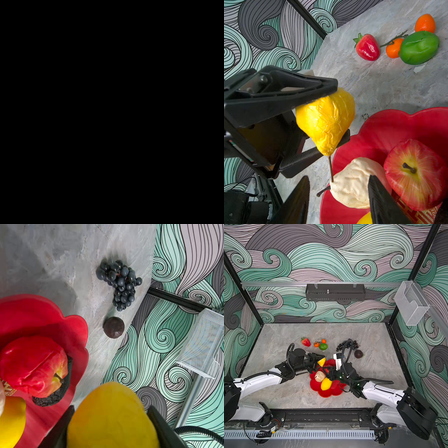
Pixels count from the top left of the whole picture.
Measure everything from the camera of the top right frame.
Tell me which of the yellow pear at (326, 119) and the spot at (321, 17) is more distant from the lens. The spot at (321, 17).
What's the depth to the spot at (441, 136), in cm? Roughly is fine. 16 centimetres.
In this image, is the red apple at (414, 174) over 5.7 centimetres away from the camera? Yes.
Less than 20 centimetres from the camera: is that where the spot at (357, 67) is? No.
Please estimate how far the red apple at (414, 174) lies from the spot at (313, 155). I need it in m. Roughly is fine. 0.10 metres.
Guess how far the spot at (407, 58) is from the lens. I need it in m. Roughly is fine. 0.24 metres.
